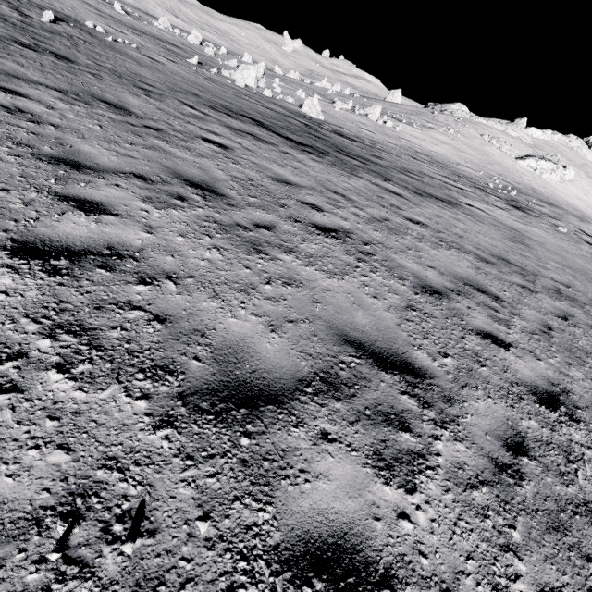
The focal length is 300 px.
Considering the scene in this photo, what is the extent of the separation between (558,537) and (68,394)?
12.1ft

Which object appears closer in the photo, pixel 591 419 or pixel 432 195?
pixel 591 419

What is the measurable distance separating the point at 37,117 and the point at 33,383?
5281 mm

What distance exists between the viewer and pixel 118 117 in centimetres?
630

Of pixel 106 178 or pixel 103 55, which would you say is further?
pixel 103 55

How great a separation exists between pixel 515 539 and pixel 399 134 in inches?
1423

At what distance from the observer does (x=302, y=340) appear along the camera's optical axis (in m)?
2.97

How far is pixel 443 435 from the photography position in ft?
8.78

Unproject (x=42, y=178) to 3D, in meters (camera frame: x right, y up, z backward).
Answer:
(-3.02, 1.39, -3.53)

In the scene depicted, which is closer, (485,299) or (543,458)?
(543,458)

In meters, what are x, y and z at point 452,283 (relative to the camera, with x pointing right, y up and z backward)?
(3.06, 0.24, -5.79)

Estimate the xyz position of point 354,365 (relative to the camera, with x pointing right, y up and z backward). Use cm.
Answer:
(59, -70, -296)

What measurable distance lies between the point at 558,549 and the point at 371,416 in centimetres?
160

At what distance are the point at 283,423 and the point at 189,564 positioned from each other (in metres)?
0.94

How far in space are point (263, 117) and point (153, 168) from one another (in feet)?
35.0

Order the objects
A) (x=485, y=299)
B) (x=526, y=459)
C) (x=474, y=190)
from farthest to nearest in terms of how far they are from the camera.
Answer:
(x=474, y=190)
(x=485, y=299)
(x=526, y=459)

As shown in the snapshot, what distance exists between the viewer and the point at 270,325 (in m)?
2.98

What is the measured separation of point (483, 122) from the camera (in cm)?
5988

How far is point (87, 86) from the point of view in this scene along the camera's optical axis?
23.7 feet

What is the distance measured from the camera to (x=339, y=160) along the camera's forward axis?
471 inches

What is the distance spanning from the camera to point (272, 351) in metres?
2.72

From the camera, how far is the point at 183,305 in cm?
276

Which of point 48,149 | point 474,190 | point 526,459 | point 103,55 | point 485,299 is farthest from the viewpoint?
point 474,190
